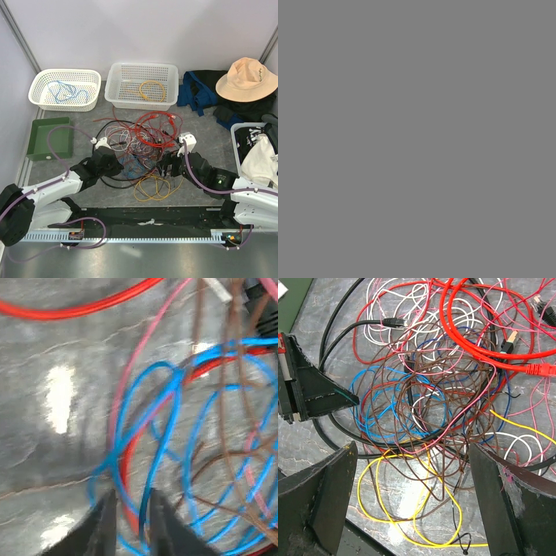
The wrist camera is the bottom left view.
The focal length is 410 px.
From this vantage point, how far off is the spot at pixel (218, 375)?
Approximately 17.1 cm.
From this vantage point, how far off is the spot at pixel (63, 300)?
Approximately 13.8 cm.
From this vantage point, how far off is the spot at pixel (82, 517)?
Approximately 15.6 cm.
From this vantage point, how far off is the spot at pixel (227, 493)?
Approximately 18.6 cm.
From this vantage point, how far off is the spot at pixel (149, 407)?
Approximately 16.0 cm.
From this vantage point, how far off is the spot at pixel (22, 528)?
Approximately 14.5 cm.
